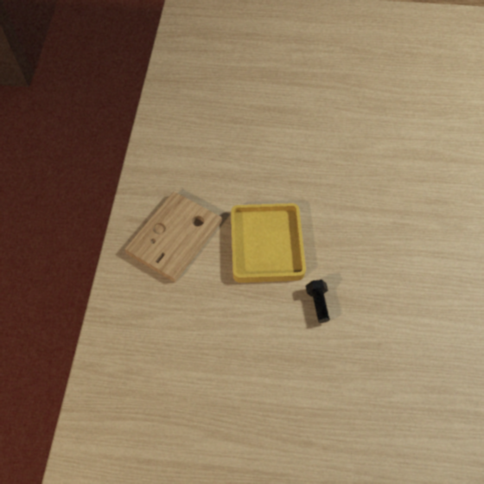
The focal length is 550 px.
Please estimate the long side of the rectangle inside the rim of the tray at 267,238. 0.11 m
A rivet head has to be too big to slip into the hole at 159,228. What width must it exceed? 0.02 m
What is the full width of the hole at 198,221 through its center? 0.02 m
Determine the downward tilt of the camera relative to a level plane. 60 degrees
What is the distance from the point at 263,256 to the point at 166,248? 0.13 m
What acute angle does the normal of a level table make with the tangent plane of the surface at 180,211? 90 degrees
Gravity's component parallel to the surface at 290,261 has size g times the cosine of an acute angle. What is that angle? 90 degrees
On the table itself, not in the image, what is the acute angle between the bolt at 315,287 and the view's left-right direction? 82 degrees
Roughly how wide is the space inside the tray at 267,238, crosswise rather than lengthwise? 0.09 m
